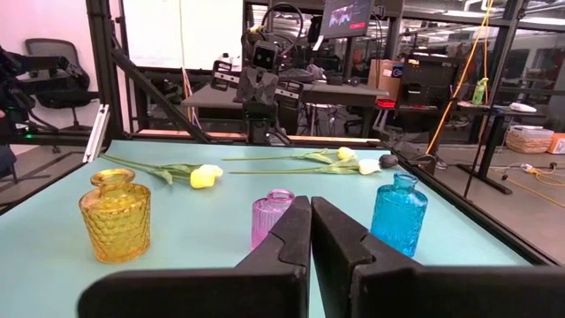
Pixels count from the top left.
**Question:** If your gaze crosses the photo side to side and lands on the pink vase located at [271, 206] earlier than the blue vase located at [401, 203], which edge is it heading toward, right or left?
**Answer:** right

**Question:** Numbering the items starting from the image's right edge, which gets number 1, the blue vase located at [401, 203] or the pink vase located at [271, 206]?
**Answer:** the blue vase

